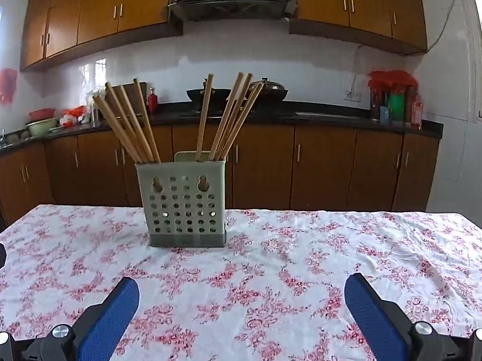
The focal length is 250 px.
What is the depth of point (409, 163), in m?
1.465
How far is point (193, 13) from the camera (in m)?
1.436
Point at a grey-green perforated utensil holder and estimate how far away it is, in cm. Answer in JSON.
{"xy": [183, 192], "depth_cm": 35.5}
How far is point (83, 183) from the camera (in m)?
1.589
